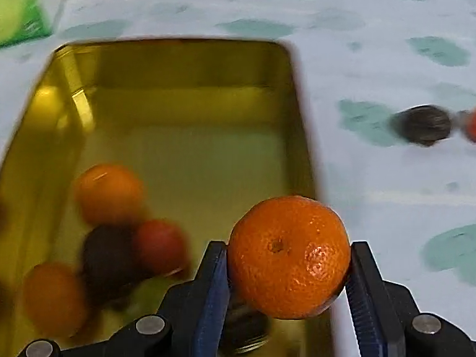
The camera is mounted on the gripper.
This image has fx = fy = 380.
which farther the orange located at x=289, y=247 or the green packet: The green packet
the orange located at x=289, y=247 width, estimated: 3.6 cm
